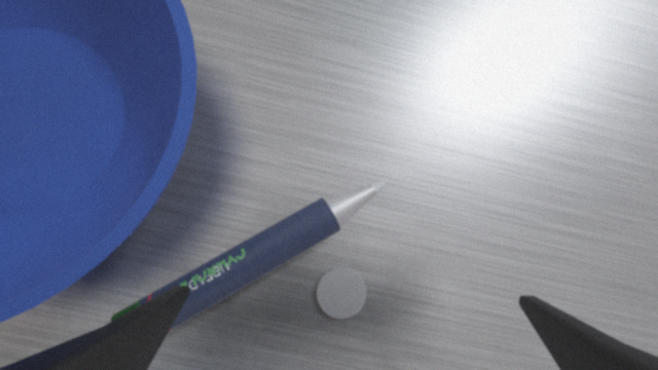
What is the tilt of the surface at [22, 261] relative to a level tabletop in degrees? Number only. 39
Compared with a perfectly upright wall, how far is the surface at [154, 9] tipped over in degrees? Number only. 38
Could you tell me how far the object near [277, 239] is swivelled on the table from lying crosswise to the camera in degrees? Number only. 30
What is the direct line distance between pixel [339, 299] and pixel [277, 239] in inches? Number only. 1.4
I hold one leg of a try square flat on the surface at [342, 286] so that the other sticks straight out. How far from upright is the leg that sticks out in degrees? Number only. 0
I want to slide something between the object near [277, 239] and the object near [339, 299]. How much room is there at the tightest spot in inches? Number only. 0.5
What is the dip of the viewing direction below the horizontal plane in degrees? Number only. 78
